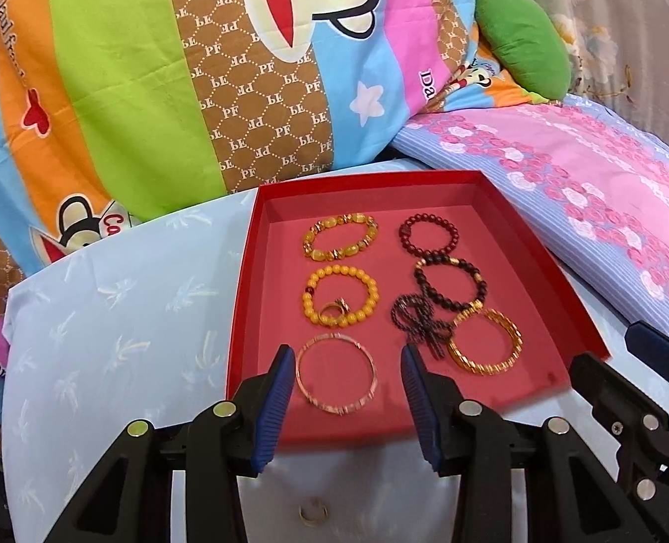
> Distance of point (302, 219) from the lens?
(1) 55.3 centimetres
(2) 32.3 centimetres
(2)
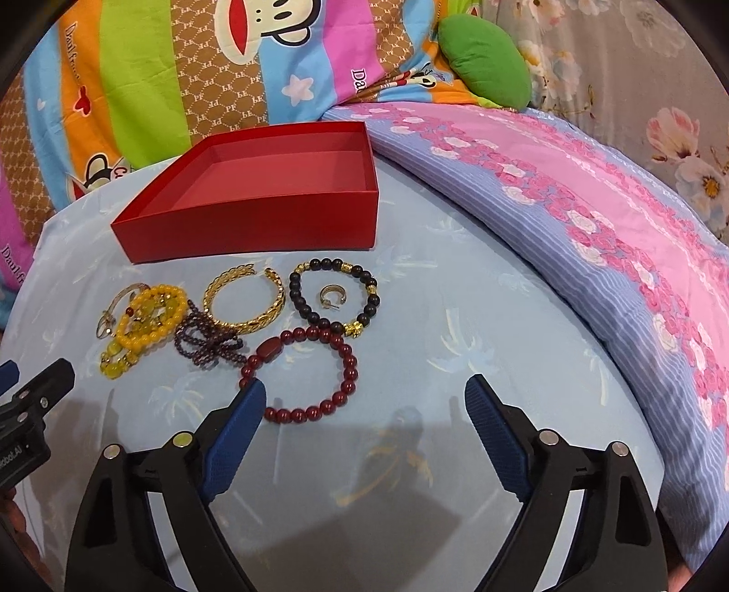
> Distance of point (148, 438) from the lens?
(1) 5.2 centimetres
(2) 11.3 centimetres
(2)
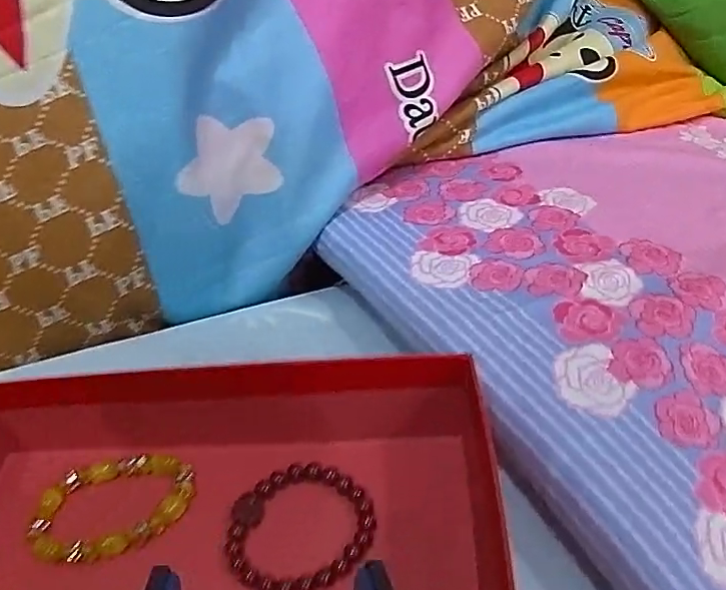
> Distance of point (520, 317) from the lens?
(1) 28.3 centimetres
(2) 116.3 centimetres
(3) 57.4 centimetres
(1)
